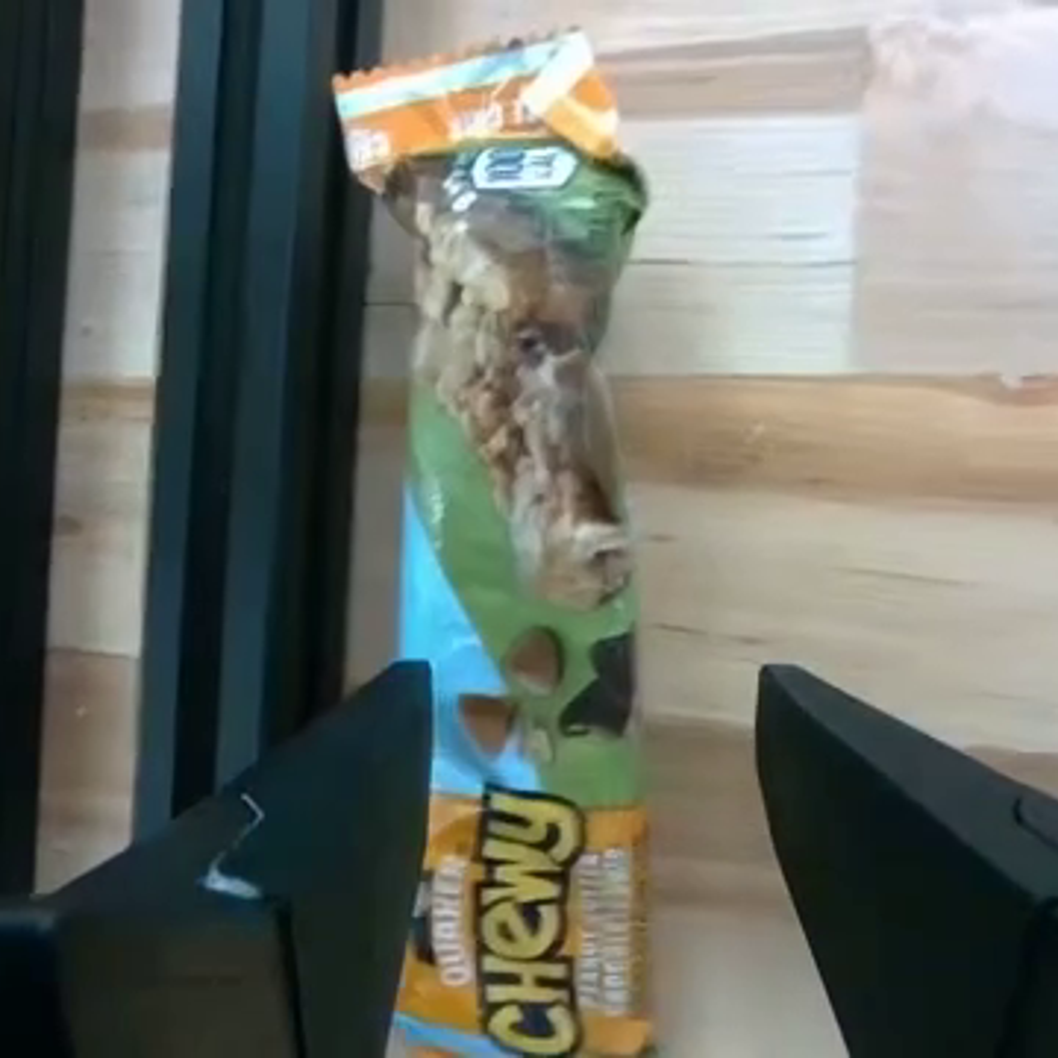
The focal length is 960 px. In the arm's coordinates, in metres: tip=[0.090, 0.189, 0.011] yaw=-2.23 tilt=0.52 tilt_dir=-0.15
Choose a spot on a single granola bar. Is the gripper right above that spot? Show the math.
Single granola bar: at (515, 468)
Spot straight below the gripper: (595, 703)
Offset right in the image ≈ -0.008 m
Offset up in the image ≈ 0.027 m
Image right, in the arm's axes = (cos(yaw), sin(yaw)) = (cos(-2.23), sin(-2.23)) = (-0.612, -0.790)
Image up, in the arm's axes = (-sin(yaw), cos(yaw)) = (0.790, -0.612)
Move = offset right · image right + offset up · image up = -0.008 · (-0.612, -0.790) + 0.027 · (0.790, -0.612) = (0.026, -0.010) m
Goal = tip + move = (0.090, 0.189) + (0.026, -0.010) = (0.116, 0.179) m
Distance to move = √(0.026² + (-0.010)²) = 0.028 m
Lined up (within 0.02 m)? 0.028 ≥ 0.02, so no
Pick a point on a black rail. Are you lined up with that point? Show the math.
Black rail: at (30, 442)
Spot straight below the gripper: (595, 703)
Offset right in the image ≈ -0.089 m
Offset up in the image ≈ 0.037 m
Image right, in the arm's axes = (cos(yaw), sin(yaw)) = (cos(-2.23), sin(-2.23)) = (-0.612, -0.790)
Image up, in the arm's axes = (-sin(yaw), cos(yaw)) = (0.790, -0.612)
Move = offset right · image right + offset up · image up = -0.089 · (-0.612, -0.790) + 0.037 · (0.790, -0.612) = (0.084, 0.048) m
Goal = tip + move = (0.090, 0.189) + (0.084, 0.048) = (0.174, 0.237) m
Distance to move = √(0.084² + 0.048²) = 0.097 m
Lined up (within 0.02 m)? 0.097 ≥ 0.02, so no
